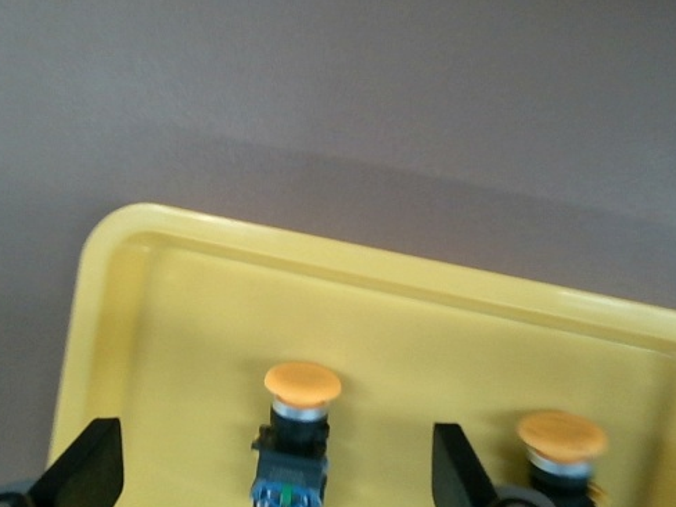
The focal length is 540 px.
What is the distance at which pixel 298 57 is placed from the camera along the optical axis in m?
0.281

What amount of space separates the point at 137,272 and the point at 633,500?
29.0 cm

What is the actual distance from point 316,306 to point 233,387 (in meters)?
0.066

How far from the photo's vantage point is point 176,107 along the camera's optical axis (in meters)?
0.288

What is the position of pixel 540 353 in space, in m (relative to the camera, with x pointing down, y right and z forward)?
(0.052, 0.106, 0.285)

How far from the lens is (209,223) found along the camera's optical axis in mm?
264

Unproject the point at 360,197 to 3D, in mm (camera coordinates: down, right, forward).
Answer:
(-30, 12, 285)

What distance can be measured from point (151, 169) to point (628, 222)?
0.830 ft

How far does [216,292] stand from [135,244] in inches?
1.99

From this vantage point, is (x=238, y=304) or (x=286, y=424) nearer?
(x=286, y=424)

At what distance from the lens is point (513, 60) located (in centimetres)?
27.4

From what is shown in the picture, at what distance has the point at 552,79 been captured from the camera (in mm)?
273

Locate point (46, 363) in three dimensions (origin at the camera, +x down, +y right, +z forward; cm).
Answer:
(6.4, -17.0, 30.6)

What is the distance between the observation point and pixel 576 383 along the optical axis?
28.5cm

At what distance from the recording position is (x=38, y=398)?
12.15 inches

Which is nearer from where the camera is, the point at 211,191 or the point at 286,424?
the point at 286,424

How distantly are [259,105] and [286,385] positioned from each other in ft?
0.481

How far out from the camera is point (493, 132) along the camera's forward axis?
277 mm

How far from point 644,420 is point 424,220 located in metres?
0.154

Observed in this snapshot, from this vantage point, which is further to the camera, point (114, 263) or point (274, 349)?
point (274, 349)

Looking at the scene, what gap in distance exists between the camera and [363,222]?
0.286m
